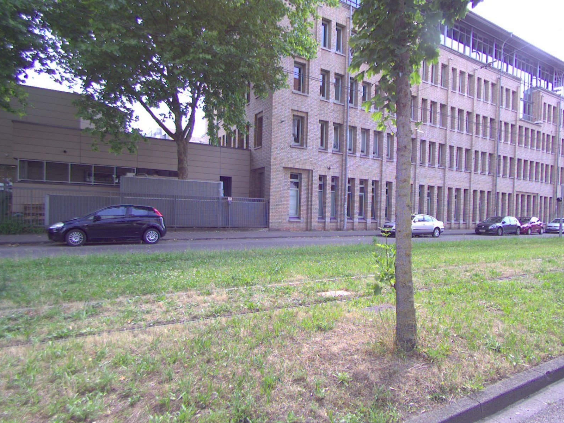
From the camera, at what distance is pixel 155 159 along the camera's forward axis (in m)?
21.1

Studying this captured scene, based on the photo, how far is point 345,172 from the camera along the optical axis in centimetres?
2434

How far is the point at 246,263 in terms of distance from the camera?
804 centimetres

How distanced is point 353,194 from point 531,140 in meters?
25.8

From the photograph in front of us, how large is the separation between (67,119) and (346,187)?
20.6 meters

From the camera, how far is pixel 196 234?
16.9 meters

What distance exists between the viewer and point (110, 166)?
943 inches

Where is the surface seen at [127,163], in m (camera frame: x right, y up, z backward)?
(-8.83, 2.67, -20.36)

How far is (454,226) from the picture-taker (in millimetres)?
29880

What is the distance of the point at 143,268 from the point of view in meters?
7.65

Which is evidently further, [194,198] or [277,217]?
[277,217]

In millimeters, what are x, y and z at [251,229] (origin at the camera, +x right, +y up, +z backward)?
(-1760, -1000, -20339)

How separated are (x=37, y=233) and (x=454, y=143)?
30492 mm

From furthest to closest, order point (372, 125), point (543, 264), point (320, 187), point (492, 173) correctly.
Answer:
point (492, 173) > point (320, 187) > point (543, 264) > point (372, 125)

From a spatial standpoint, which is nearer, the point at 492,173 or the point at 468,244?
the point at 468,244

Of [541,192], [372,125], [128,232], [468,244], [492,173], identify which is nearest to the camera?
[372,125]

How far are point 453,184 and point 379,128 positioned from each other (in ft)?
100.0

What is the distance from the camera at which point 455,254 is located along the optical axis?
35.7ft

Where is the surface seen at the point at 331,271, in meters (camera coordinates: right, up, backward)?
(1.10, -1.27, -7.61)

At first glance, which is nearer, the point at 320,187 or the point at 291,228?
the point at 291,228

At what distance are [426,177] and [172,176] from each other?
65.7 feet

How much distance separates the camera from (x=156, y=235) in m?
13.7

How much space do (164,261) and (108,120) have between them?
368 inches
